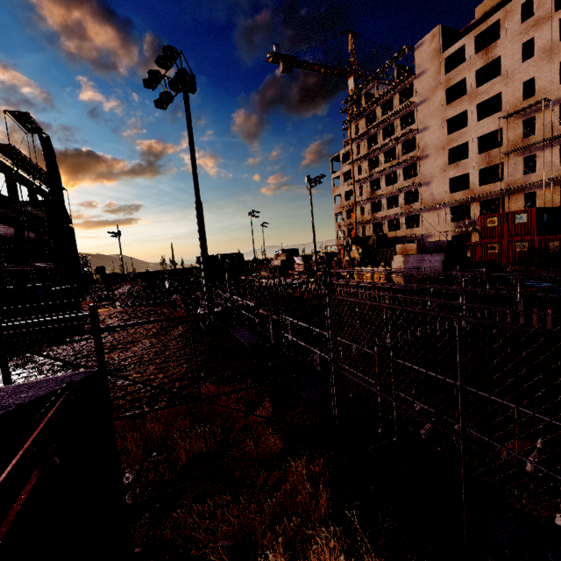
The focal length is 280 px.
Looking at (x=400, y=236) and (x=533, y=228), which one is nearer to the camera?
(x=533, y=228)

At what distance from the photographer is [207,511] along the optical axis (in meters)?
3.37

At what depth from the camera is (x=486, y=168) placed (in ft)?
125

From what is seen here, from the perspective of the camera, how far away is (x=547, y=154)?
2975 cm

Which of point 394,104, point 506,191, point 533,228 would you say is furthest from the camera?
point 394,104

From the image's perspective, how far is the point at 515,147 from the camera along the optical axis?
1211 inches

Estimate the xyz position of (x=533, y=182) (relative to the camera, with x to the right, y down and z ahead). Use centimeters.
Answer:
(2733, -1056, 3031)

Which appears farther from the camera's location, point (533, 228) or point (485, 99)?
point (485, 99)

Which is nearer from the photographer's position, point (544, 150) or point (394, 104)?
point (544, 150)

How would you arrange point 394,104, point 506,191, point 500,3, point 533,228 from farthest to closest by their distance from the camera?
point 394,104 > point 500,3 > point 506,191 > point 533,228

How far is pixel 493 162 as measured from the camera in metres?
34.4

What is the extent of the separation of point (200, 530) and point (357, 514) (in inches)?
68.9

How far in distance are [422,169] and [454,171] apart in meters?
5.46

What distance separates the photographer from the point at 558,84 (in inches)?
1115

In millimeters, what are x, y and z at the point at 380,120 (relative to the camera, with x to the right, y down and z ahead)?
(17097, -27250, 47781)

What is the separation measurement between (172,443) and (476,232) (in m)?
43.9

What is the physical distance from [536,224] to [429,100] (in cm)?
2678

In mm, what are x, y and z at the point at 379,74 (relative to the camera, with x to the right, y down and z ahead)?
(17025, -35325, 48000)

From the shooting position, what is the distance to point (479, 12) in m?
40.8

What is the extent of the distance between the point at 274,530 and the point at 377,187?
59649 mm

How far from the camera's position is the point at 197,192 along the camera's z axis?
12.6 m

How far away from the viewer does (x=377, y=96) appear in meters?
47.6

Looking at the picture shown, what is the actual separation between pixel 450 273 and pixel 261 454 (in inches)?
136
